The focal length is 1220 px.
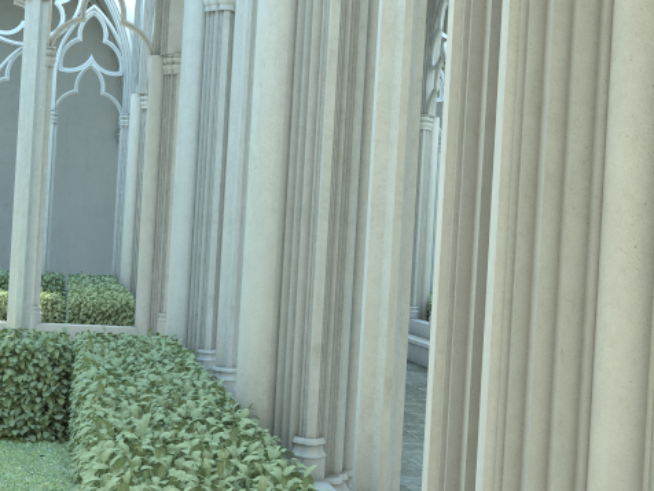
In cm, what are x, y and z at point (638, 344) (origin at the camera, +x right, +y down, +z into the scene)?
(66, 21, 262)

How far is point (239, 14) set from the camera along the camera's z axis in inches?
372

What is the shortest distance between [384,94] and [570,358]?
2.43 metres

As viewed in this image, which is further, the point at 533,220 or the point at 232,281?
the point at 232,281

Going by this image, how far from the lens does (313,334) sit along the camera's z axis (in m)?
6.29

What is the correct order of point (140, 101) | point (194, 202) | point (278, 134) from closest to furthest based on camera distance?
point (278, 134), point (194, 202), point (140, 101)

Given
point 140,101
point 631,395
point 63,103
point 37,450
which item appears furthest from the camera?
point 63,103

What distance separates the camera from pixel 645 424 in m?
2.63

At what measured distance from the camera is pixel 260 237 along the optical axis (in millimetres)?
6455

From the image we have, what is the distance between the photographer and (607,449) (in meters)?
2.63

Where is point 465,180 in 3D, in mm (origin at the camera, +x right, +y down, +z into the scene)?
(356, -167, 3150)

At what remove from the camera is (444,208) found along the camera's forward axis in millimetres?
3172

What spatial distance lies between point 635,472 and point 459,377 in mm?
635

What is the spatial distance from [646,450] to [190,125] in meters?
8.67

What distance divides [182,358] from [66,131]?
19.5 meters

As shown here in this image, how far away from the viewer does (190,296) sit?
10952 millimetres

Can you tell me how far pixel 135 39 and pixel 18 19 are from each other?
5.56m

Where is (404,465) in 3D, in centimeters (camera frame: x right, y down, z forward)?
(64, 183, 1016)

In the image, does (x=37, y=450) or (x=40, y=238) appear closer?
(x=37, y=450)

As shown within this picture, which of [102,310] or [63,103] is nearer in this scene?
[102,310]

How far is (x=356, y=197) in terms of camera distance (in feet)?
21.5

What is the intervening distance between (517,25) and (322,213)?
11.7 feet

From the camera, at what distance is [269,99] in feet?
21.2
